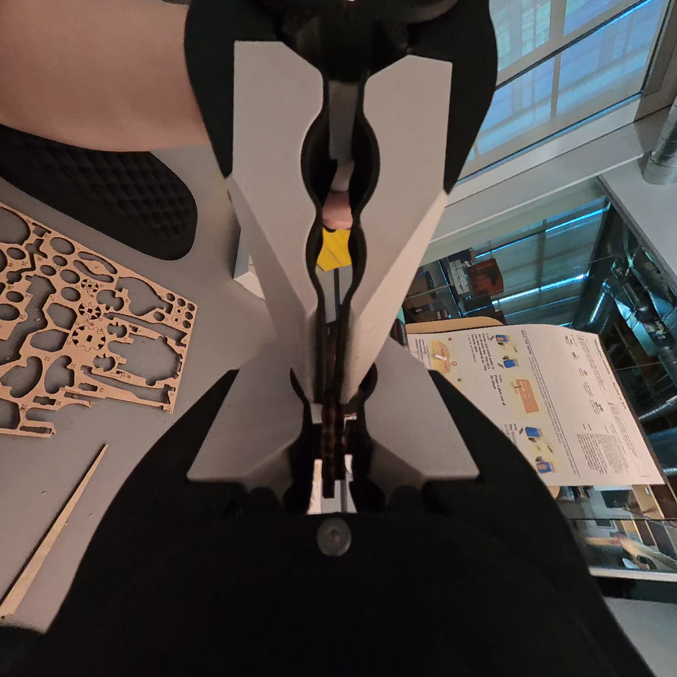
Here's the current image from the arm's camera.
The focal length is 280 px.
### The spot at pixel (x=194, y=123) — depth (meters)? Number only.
0.201

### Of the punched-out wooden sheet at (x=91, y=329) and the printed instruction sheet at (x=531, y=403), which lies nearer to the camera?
punched-out wooden sheet

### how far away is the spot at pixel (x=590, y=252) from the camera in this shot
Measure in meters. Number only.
4.251

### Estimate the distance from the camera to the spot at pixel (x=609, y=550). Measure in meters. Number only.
3.595

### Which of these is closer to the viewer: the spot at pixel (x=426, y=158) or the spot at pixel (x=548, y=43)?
spot at pixel (x=426, y=158)

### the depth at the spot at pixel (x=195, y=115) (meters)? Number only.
0.195

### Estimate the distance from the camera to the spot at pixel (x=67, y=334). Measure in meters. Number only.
0.236

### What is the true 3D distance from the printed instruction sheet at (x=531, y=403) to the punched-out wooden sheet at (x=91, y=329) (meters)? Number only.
0.615

